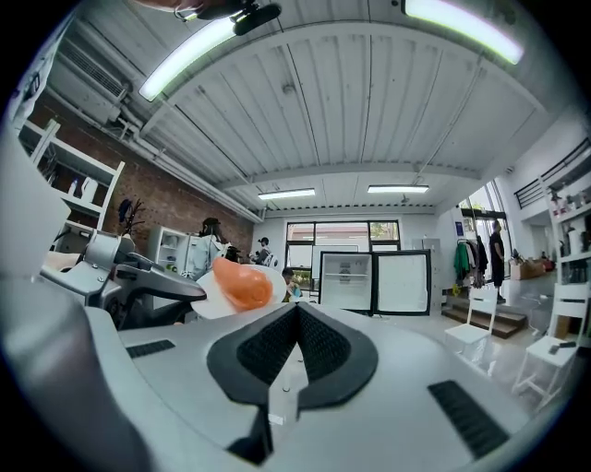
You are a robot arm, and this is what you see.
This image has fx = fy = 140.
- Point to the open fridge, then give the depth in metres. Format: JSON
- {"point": [343, 281], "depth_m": 1.2}
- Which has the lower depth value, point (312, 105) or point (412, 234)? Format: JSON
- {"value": "point (312, 105)"}
